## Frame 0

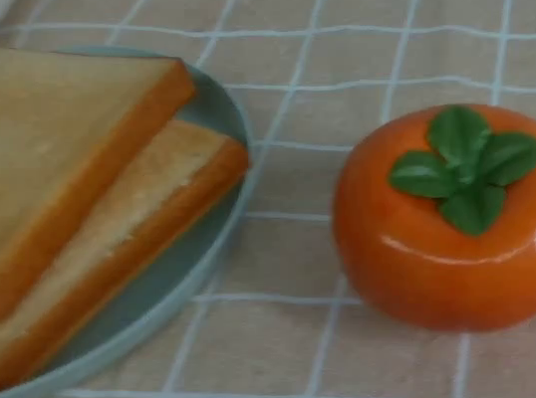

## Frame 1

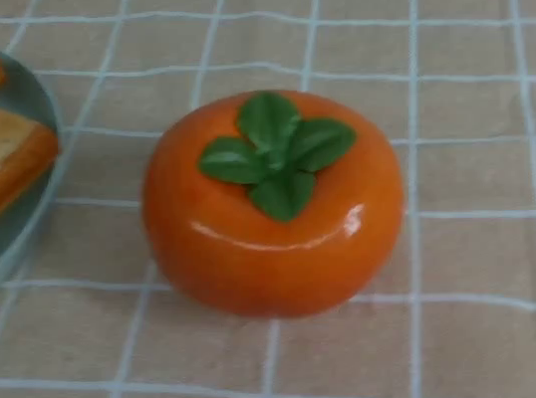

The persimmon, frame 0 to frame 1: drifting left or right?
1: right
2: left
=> 2
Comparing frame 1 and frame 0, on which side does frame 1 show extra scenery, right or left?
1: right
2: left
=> 1
